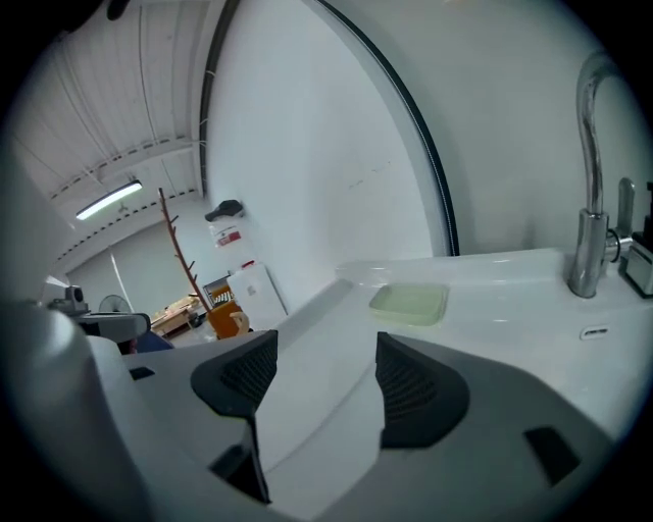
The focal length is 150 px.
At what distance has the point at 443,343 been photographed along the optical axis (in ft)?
0.546

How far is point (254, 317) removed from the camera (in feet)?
3.390

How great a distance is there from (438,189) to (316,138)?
0.337 metres

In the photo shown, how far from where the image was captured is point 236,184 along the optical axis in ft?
3.242

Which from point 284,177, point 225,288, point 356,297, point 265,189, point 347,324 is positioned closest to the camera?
point 347,324

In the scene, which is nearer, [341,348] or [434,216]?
[341,348]

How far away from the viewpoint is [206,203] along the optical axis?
10.439ft

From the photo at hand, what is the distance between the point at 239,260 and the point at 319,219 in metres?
0.865

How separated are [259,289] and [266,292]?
2.33 inches

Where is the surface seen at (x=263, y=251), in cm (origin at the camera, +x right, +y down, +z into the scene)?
(-42.5, -4.5, 100.9)

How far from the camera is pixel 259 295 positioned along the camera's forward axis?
1.065 m

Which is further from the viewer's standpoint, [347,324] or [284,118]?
[284,118]

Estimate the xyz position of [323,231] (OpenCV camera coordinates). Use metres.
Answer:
(-0.006, -0.083, 0.482)

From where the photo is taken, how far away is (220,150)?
41.87 inches

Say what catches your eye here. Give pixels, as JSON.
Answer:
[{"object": "chrome faucet", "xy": [590, 204]}]

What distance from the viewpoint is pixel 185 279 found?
9.544ft

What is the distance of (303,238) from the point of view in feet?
1.916

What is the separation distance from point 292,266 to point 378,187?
1.898ft
